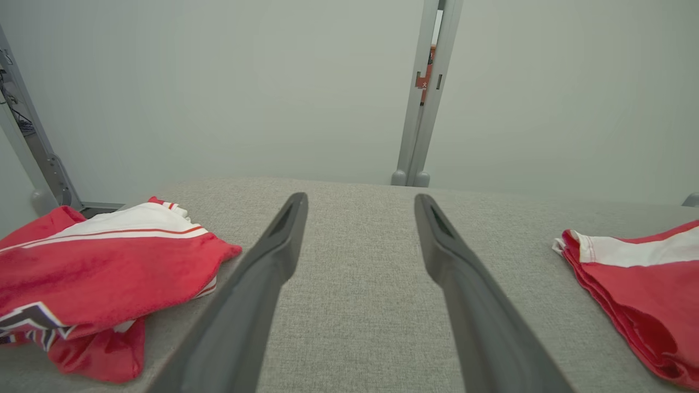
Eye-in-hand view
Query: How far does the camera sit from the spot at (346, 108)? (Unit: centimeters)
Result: The camera is 66.0 cm from the spot at (346, 108).
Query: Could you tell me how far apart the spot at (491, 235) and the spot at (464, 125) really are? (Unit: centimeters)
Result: 45.4 cm or so.
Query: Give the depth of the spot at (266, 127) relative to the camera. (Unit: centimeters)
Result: 68.0 cm.
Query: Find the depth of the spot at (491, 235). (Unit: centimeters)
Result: It's 31.0 cm away.
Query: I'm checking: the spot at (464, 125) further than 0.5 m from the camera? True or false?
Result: true
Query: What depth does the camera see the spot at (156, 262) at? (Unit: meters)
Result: I'd estimate 0.190 m.
